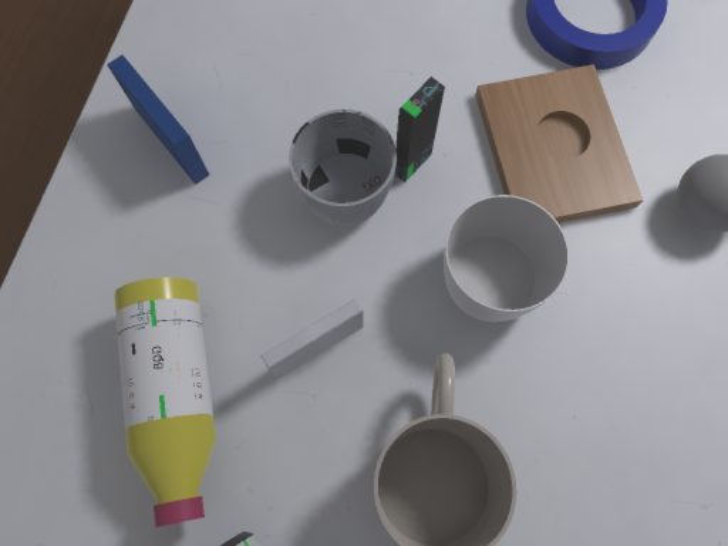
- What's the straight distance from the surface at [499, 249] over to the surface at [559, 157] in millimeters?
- 92 mm
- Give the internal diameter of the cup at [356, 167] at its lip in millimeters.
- 70 mm
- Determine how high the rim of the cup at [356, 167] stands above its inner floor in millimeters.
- 52 mm
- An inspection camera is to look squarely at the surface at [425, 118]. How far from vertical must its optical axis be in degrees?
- 90 deg
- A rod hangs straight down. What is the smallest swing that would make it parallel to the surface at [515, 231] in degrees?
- 10 deg
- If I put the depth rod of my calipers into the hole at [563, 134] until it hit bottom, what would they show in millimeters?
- 10 mm
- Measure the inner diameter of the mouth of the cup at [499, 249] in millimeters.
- 78 mm
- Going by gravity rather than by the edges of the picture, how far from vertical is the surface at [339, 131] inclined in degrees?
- 6 deg
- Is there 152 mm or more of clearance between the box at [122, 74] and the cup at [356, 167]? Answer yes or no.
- no
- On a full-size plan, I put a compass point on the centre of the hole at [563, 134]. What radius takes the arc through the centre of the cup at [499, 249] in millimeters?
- 128 mm
